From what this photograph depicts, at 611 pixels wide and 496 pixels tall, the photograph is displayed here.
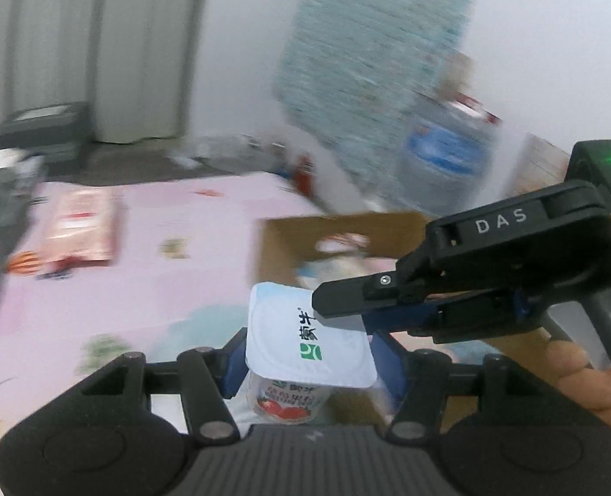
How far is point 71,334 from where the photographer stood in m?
0.323

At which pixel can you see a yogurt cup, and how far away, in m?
(297,336), 0.135 m

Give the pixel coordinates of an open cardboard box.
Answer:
(284,241)

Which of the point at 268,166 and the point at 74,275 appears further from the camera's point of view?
the point at 268,166

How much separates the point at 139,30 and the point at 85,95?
1.881ft

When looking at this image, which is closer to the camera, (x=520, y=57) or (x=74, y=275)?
(x=74, y=275)

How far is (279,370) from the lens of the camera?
0.118 meters

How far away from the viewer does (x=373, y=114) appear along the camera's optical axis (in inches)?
51.06

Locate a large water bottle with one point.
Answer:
(446, 154)

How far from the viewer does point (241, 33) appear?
5.539 ft

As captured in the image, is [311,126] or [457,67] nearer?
[457,67]

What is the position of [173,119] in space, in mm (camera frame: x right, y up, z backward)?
(-952, 931, -2095)

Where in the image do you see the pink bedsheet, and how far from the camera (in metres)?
(188, 232), 0.547 metres

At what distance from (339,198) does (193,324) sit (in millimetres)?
1437

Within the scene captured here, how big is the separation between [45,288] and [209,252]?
0.276 m

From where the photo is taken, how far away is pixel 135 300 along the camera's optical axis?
40.1 cm

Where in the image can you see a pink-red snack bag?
[78,228]

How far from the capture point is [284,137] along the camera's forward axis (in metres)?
2.051

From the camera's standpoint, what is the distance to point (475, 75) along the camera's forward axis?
0.836 meters

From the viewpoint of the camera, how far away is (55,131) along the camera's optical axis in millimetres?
1257

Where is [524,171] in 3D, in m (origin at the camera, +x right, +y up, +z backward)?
(0.520, 0.188, -0.637)

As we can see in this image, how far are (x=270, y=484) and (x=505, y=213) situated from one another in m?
0.100
